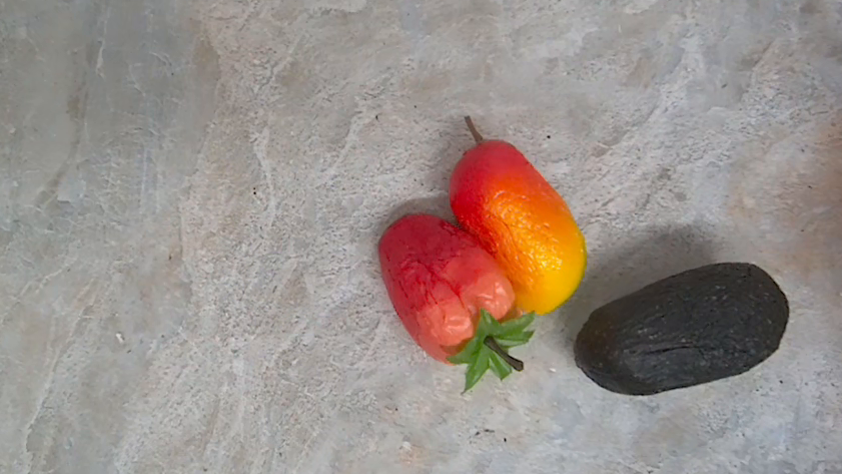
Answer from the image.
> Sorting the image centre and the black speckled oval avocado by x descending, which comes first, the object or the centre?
The object.
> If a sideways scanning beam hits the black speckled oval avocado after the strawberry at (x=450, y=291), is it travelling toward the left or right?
Right.
